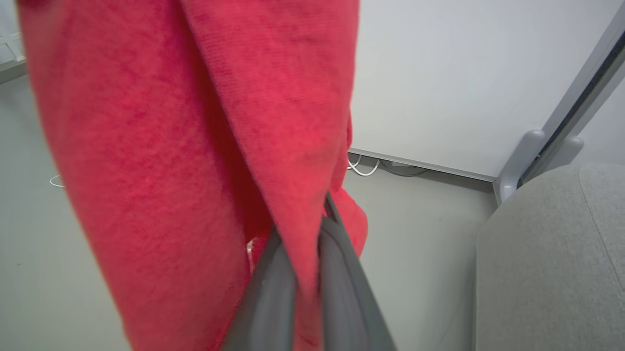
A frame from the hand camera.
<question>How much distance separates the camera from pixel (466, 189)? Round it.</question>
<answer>28 inches.</answer>
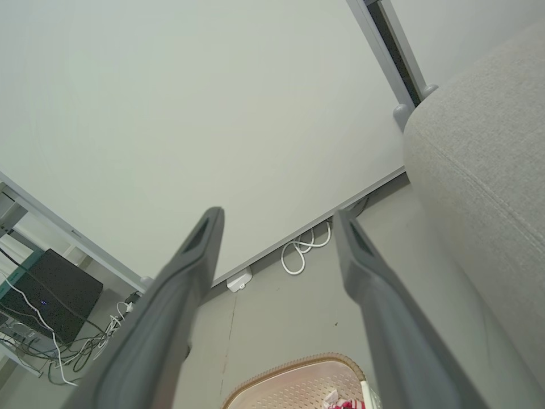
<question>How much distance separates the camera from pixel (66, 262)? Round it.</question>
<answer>75 inches.</answer>
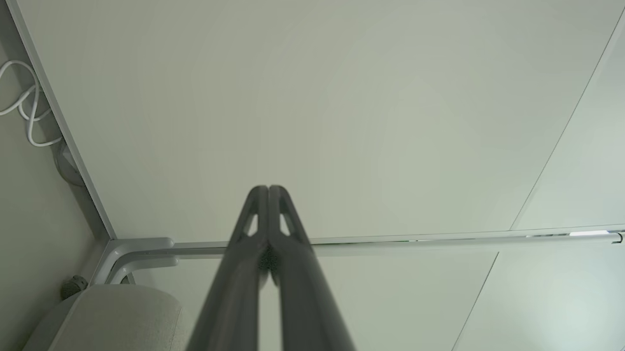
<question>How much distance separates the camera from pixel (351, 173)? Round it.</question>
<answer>32 inches.</answer>
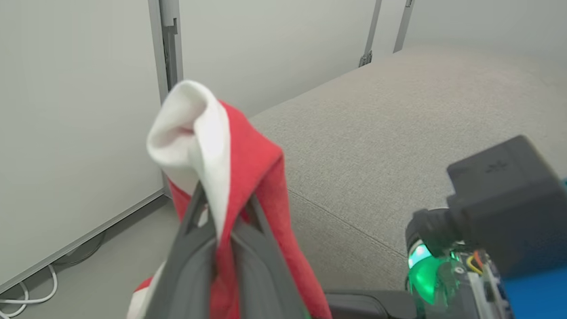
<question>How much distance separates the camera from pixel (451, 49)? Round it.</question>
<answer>45 inches.</answer>
